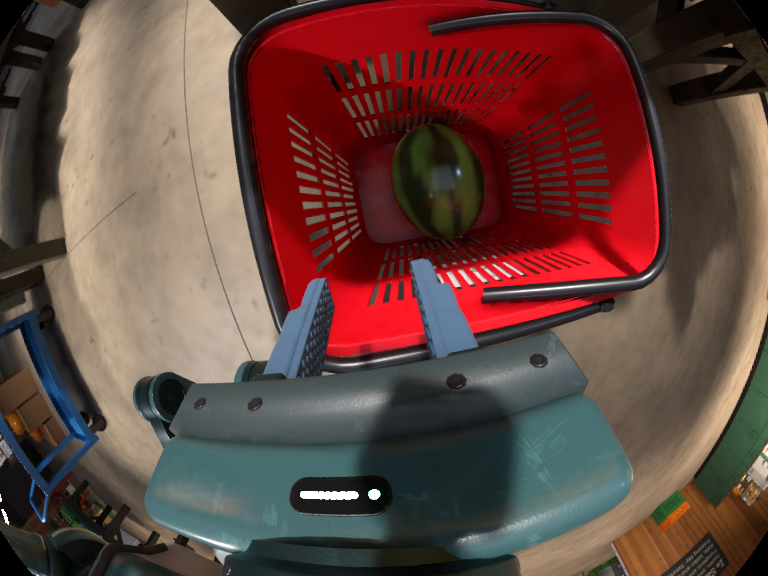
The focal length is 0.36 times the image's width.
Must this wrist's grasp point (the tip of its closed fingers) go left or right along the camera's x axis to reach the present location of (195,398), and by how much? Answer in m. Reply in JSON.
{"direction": "left", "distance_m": 0.050}

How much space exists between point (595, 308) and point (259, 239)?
0.38 m

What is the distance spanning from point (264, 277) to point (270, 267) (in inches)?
0.43

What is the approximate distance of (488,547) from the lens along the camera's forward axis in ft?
0.09

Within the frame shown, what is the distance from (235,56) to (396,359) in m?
0.35

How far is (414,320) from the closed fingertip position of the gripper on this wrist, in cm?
14.9

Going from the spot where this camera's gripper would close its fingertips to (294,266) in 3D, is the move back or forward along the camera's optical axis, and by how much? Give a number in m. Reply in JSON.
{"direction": "forward", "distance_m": 0.125}

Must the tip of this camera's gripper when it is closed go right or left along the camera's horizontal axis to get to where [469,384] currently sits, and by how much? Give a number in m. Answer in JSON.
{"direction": "right", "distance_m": 0.026}

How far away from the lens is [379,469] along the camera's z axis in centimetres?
4.2

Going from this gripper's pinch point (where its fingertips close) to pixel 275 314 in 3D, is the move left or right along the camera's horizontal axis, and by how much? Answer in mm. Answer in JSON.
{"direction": "left", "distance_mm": 95}

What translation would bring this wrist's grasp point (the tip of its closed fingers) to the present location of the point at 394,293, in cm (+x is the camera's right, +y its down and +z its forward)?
(2.1, 0.9, 22.0)

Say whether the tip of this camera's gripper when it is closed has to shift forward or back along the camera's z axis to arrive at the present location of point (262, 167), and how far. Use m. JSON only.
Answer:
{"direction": "forward", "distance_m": 0.075}

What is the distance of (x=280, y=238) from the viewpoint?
0.833ft

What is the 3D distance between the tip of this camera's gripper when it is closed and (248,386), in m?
0.10

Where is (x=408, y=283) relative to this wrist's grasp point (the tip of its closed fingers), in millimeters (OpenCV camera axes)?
(43, -5, 246)

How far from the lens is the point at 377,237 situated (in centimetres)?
69.3

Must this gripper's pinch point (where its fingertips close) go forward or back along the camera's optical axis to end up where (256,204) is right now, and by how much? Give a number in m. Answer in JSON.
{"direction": "forward", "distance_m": 0.066}

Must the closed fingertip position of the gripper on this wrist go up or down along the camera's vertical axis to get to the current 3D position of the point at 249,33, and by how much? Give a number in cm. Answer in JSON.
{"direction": "up", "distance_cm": 25.6}

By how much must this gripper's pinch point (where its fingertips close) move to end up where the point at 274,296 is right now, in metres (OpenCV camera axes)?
(-0.094, 0.010, 0.086)

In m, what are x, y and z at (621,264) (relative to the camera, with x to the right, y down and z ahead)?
(0.345, -0.034, 0.291)
